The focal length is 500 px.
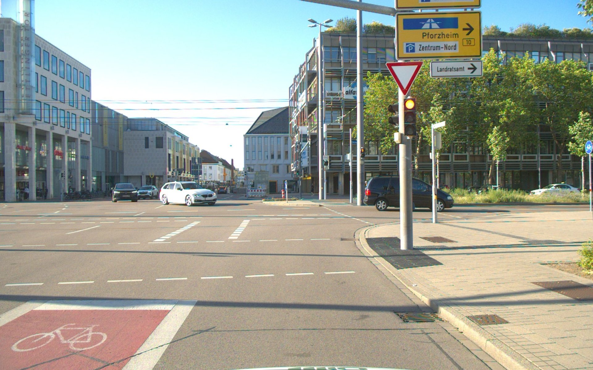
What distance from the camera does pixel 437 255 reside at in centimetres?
1030

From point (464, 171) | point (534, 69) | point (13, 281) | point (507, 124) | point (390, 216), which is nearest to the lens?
point (13, 281)

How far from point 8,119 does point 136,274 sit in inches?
2425

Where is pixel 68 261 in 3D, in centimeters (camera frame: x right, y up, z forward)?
(-441, -144, 945)

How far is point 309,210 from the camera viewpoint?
2533cm

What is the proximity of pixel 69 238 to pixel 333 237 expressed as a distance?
7.12 metres

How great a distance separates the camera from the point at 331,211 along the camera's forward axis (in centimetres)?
2511

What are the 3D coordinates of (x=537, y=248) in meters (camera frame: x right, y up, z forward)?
(4.96, -1.35, 10.49)

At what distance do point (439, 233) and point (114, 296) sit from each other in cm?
1006

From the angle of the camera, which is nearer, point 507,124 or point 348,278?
point 348,278

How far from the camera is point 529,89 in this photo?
2537 inches

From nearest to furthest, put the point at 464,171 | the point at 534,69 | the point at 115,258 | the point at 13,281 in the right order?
1. the point at 13,281
2. the point at 115,258
3. the point at 534,69
4. the point at 464,171

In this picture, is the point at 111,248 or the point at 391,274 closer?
the point at 391,274

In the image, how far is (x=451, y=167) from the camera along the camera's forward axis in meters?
67.7

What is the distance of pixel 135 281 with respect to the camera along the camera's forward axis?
7715 mm

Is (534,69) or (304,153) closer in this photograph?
(534,69)

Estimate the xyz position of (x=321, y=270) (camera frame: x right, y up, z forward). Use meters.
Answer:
(0.34, -1.48, 8.70)

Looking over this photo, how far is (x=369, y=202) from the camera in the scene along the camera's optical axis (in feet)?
84.2

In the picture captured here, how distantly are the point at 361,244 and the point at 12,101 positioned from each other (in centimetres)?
6104

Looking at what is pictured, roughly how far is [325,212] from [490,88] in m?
43.2

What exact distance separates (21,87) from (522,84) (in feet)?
203

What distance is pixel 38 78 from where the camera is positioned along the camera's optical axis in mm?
66985

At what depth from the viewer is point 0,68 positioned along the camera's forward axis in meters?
60.0
